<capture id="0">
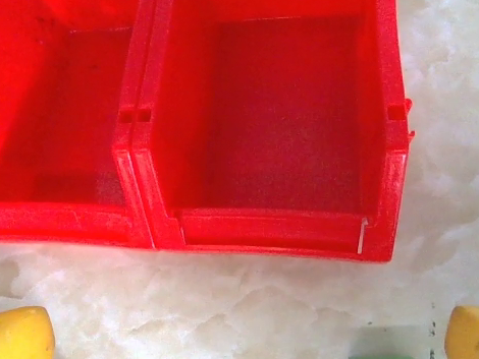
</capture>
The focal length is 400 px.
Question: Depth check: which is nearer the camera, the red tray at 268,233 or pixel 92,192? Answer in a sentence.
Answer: Comparing the red tray at 268,233 and pixel 92,192, the smaller distance from the camera belongs to the red tray at 268,233.

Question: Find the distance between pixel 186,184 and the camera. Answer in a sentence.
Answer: The picture puts pixel 186,184 at a depth of 222 mm.

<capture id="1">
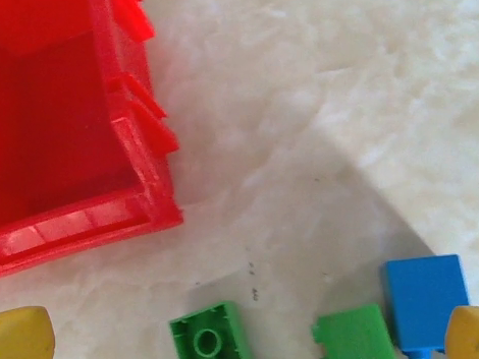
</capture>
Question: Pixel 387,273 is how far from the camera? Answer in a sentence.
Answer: The z-distance from the camera to pixel 387,273 is 180 mm.

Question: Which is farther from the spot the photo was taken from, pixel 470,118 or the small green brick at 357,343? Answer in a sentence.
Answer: Depth comparison of pixel 470,118 and the small green brick at 357,343: the farther is pixel 470,118.

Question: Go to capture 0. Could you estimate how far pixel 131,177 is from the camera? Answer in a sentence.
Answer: Pixel 131,177 is at a depth of 191 mm.

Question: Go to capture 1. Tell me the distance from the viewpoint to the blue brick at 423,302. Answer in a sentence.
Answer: The estimated depth of the blue brick at 423,302 from the camera is 173 mm.

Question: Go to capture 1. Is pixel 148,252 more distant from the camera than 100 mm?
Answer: yes

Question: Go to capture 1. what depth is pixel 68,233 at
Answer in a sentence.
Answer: From the lens, pixel 68,233 is about 218 mm away.

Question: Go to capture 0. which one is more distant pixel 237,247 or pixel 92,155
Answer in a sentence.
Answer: Comparing pixel 237,247 with pixel 92,155, the object at greater depth is pixel 92,155.

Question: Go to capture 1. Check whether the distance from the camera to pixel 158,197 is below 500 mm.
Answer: yes

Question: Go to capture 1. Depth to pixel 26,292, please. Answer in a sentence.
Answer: The depth at pixel 26,292 is 250 mm.

